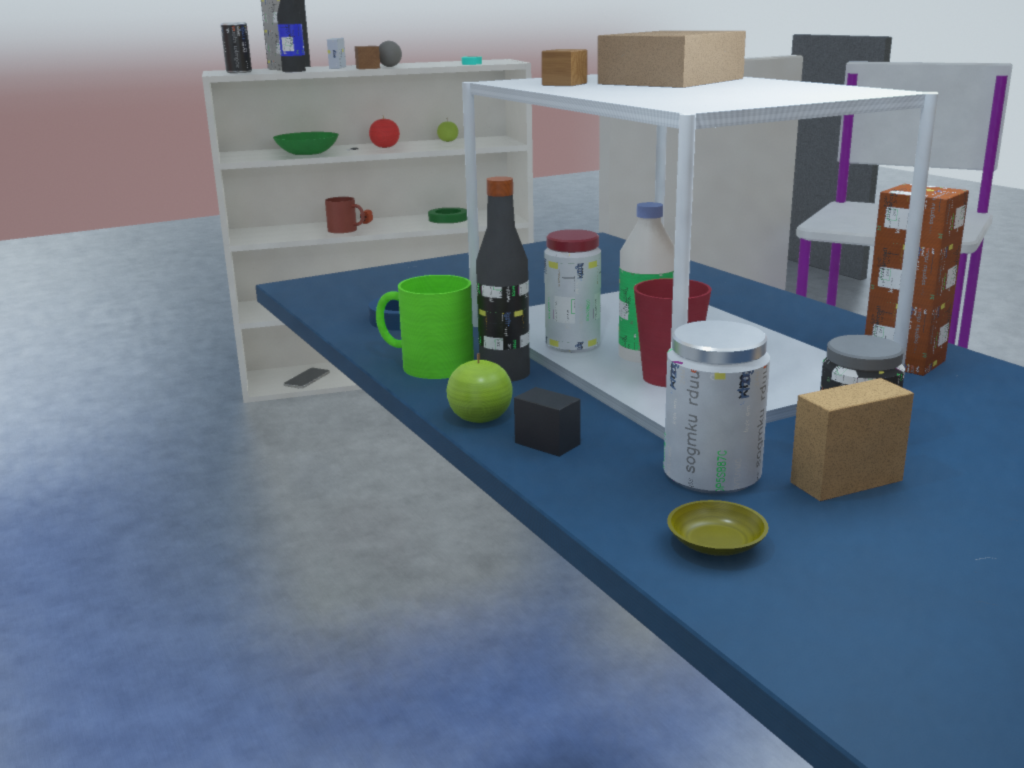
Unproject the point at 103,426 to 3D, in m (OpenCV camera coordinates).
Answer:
(-1.085, 0.113, 2.677)

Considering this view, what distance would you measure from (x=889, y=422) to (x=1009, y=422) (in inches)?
9.17

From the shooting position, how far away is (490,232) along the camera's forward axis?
1.13 metres

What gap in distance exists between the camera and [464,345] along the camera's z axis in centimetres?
119.3

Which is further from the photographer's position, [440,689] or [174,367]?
[174,367]

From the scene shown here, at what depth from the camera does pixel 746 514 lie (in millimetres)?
837

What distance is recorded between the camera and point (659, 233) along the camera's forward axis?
1146 mm

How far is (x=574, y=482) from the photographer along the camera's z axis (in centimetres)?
93.0

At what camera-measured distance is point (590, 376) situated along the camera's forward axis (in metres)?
1.15

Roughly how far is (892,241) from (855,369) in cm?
26.3

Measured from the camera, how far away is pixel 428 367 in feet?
3.89

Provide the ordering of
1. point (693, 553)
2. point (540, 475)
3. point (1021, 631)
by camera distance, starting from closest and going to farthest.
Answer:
point (1021, 631) → point (693, 553) → point (540, 475)

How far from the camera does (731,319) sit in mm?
1336

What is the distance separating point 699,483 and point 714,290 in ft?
2.22

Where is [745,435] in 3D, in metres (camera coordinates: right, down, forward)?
(0.204, 0.045, 0.880)

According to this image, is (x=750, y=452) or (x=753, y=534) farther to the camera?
(x=750, y=452)

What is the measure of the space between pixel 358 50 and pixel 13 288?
2.19m
